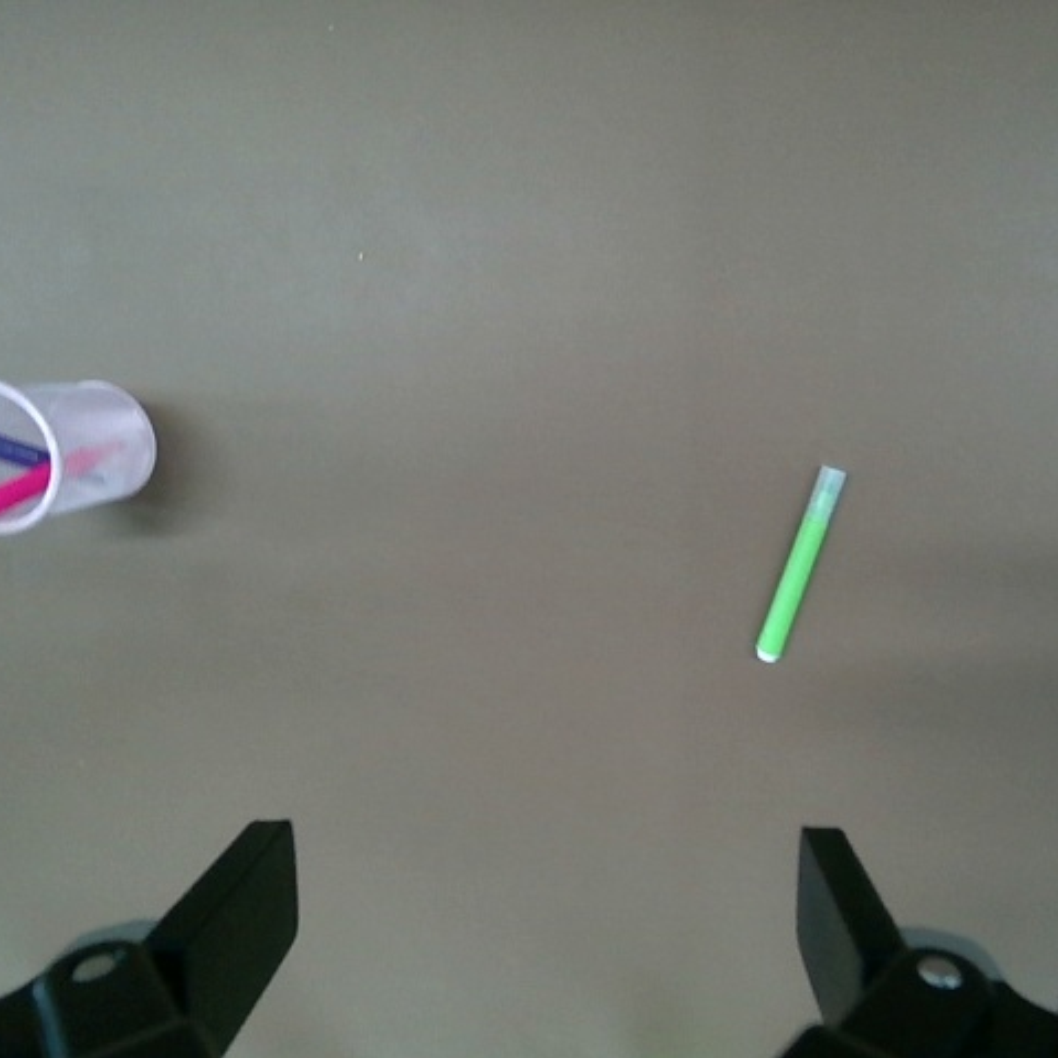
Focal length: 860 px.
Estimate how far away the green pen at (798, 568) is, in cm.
55.9
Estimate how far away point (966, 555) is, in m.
0.538
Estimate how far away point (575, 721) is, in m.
0.594
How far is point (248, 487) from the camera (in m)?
0.587
